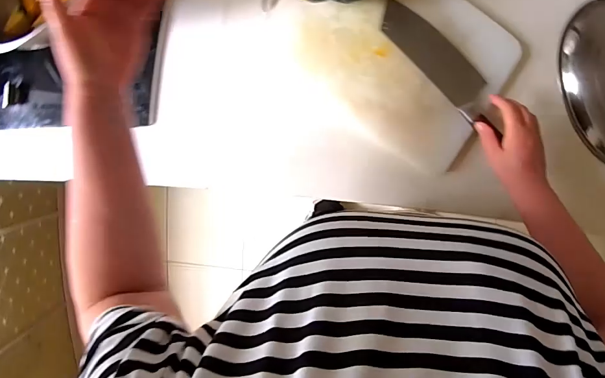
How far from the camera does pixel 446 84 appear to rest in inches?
21.16

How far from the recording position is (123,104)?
337mm

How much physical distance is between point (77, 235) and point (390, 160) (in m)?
0.425

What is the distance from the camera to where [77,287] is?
1.088 ft

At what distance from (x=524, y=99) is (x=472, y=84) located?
159 mm

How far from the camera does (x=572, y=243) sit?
13.54 inches

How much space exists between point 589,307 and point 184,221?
1.257m

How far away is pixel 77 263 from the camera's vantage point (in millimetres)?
330

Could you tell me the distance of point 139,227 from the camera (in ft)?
1.176

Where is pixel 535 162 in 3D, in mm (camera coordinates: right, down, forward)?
(287, -41, 436)

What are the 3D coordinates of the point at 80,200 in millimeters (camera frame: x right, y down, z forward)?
(-206, 3, 329)

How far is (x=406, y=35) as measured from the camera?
539 millimetres

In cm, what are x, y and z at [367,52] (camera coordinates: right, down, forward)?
(9.0, -20.0, 54.9)

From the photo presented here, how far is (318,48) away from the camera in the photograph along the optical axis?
21.90 inches

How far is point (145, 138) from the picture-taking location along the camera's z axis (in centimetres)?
61.3
